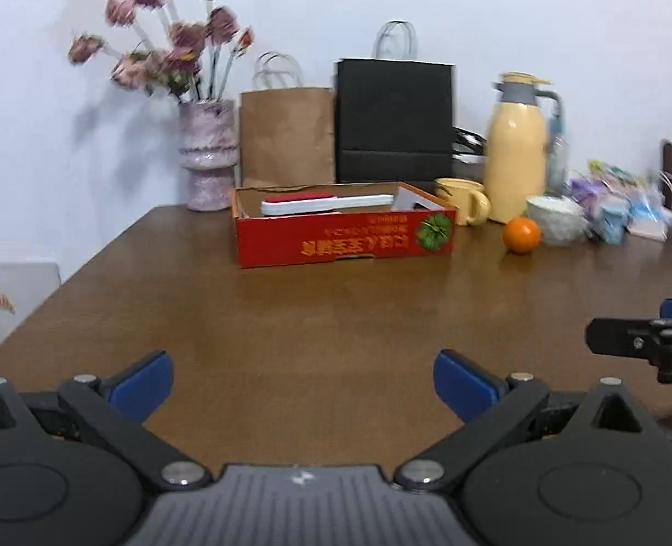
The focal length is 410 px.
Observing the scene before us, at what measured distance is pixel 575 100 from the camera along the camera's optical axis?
923 millimetres

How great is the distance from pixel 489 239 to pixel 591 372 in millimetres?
400

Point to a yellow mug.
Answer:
(463, 200)

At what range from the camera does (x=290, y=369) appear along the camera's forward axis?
337 millimetres

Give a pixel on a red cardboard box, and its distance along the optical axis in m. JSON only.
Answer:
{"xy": [344, 238], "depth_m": 0.561}

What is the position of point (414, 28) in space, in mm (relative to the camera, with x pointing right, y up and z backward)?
(197, 572, -831)

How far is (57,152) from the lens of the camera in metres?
0.848

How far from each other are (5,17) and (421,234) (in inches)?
47.24

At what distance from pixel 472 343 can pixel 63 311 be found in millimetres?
450

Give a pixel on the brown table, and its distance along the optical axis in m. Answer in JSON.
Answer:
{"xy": [307, 326], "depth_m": 0.405}

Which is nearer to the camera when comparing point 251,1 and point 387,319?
point 387,319

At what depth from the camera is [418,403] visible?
0.299 metres

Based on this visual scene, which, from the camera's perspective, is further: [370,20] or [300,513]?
[370,20]

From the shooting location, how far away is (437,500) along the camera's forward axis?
5.4 cm

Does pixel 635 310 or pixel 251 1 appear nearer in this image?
pixel 635 310

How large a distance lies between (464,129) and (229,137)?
56.2 centimetres

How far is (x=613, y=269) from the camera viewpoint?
55.8 cm

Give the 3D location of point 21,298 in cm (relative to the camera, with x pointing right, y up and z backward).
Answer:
(-95.1, -9.2, -97.5)

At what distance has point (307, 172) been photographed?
0.861 m

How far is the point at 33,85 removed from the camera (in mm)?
767

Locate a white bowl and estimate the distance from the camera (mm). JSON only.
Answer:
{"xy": [557, 212], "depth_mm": 634}
